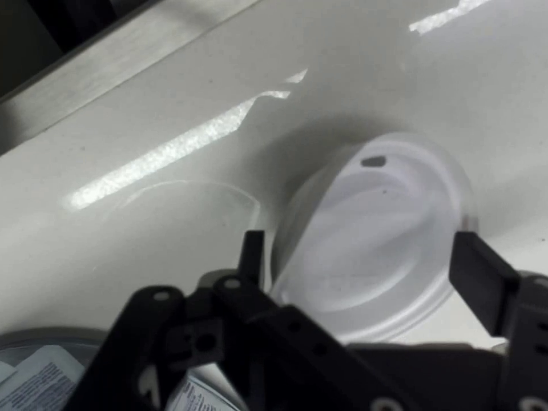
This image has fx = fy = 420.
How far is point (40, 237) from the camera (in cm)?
19.9
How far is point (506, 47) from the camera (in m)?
0.142
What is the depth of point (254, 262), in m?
0.134
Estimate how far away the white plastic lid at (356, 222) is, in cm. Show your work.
Physical size ≈ 7.1 cm
Edge pixels: (300, 187), (448, 280)
Size in the image = √((448 - 300)² + (280 - 187)²) = 175 px
Distance from the camera = focal length × physical size / size in the image = 420 × 7.1 / 175 = 17.0 cm
